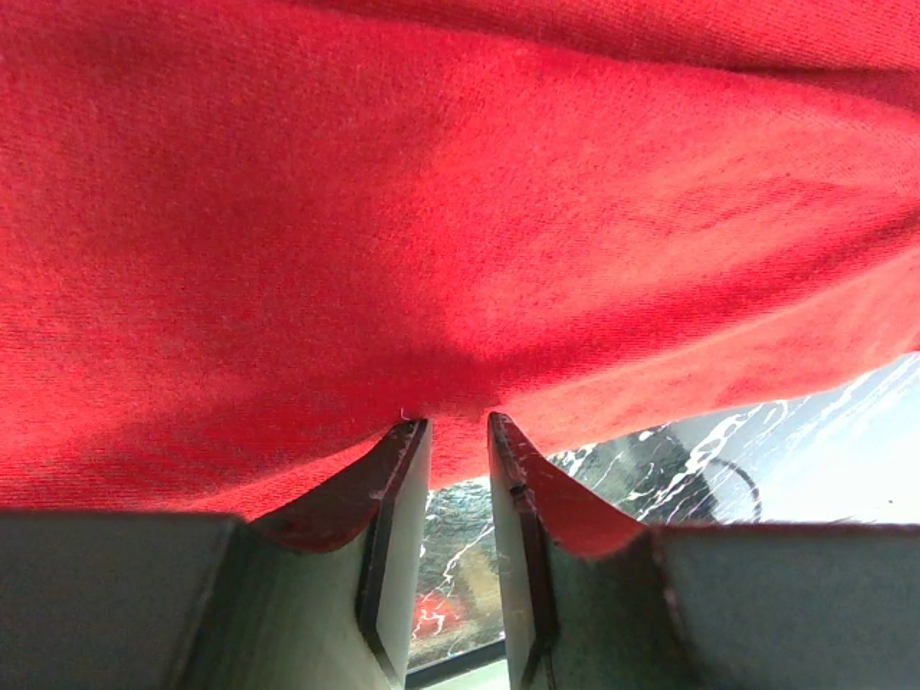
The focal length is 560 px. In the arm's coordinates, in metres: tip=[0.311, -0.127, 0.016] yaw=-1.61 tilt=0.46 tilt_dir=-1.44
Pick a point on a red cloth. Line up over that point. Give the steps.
Red cloth: at (295, 223)
Where the gripper would land: (454, 422)
Offset right in the picture ≈ -0.029 m
Offset up in the picture ≈ 0.068 m
Picture right, in the arm's axes = (cos(yaw), sin(yaw)) = (cos(-1.61), sin(-1.61)) = (-0.039, -0.999)
Picture up, in the arm's axes = (-sin(yaw), cos(yaw)) = (0.999, -0.039)
Move = offset right * picture right + offset up * picture up = -0.029 * (-0.039, -0.999) + 0.068 * (0.999, -0.039) = (0.069, 0.026) m
Goal = tip + move = (0.311, -0.127) + (0.069, 0.026) = (0.380, -0.101) m
Distance to move = sqrt(0.069^2 + 0.026^2) = 0.074 m
Lined up to begin with (within 0.02 m)? 0.074 >= 0.02, so no
